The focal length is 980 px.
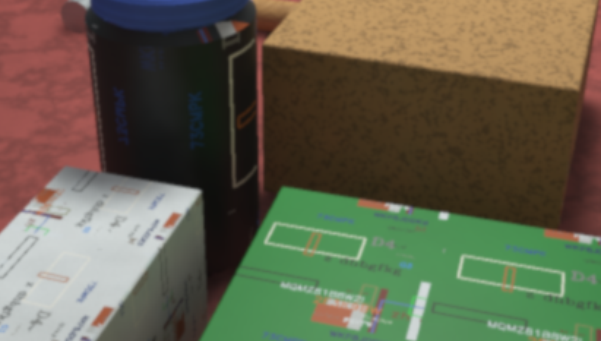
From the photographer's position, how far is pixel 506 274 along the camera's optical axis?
0.402 meters

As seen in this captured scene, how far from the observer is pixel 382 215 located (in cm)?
43.6

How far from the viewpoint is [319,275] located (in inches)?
15.74

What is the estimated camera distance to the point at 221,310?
14.99 inches

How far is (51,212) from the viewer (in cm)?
40.0

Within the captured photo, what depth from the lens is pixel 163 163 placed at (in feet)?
1.463

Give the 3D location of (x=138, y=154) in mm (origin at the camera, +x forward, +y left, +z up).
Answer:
(446, 74, 7)

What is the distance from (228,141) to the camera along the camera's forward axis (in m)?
0.452

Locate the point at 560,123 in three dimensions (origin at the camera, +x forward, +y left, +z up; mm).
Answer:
(478, -124, 23)

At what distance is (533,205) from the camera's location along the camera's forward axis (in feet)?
1.661

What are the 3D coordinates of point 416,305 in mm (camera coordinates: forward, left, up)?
(386, -44, -52)

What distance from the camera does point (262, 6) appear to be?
2.395 feet
